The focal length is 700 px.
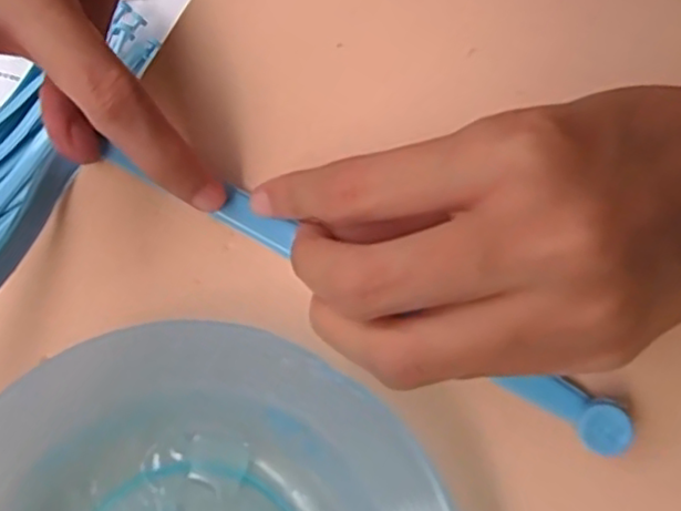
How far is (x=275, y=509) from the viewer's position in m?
0.192

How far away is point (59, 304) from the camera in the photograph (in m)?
0.197

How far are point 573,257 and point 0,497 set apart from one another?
14.6cm

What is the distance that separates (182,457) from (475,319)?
0.087 meters

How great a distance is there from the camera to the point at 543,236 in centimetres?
15.0

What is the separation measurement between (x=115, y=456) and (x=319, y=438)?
5.4 cm

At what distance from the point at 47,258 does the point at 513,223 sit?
13.3cm

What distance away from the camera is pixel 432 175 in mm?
159

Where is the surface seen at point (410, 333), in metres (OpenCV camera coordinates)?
(0.014, 0.016, 0.161)

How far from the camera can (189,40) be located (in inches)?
8.48

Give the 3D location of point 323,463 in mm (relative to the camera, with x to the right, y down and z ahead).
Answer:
(-5, 50, 183)

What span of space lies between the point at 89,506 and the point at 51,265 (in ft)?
0.214

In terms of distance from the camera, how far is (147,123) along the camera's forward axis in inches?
6.95

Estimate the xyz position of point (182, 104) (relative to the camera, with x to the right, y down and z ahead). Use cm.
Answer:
(-5.0, -4.8, 21.1)

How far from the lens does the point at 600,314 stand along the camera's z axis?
15.6 cm

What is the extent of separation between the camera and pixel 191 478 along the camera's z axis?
191 mm

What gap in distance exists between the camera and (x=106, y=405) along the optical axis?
183 millimetres
